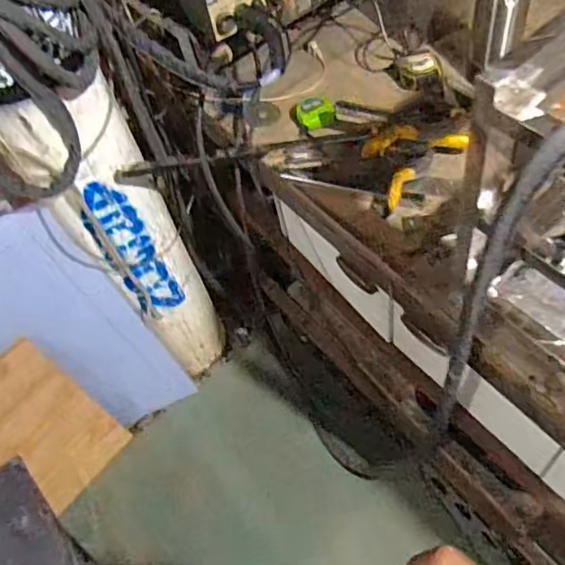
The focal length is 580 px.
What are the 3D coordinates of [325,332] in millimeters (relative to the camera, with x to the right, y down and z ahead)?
(119, 131, 1576)

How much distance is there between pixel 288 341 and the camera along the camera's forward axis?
5.575 ft

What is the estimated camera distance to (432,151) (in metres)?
0.942

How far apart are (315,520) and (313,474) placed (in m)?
0.102

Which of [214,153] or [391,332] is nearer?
[391,332]

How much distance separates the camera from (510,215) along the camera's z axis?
1.729 feet

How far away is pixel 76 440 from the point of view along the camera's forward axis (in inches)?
58.91

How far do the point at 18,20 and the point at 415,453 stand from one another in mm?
1230

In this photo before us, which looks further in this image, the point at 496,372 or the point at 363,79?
the point at 363,79

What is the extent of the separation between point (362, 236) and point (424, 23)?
47.2cm

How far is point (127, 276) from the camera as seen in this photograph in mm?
1297

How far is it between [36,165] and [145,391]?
0.792m

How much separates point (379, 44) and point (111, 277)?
2.492 ft

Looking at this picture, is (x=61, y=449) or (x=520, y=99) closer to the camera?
(x=520, y=99)

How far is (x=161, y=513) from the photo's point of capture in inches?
59.49

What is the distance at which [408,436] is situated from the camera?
57.92 inches

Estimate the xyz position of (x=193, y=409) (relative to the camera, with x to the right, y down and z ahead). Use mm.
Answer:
(-227, 323, 1558)

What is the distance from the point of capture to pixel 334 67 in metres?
1.133

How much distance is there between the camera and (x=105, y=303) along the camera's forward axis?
1373 mm

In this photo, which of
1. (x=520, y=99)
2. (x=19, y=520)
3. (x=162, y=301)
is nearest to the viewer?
(x=520, y=99)

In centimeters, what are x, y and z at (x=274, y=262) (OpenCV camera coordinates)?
(-2.0, -6.1, 168.7)

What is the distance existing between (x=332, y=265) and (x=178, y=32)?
1.683 feet

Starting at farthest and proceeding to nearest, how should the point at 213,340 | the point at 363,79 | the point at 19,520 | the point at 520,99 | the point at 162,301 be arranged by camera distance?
the point at 213,340 → the point at 162,301 → the point at 363,79 → the point at 19,520 → the point at 520,99
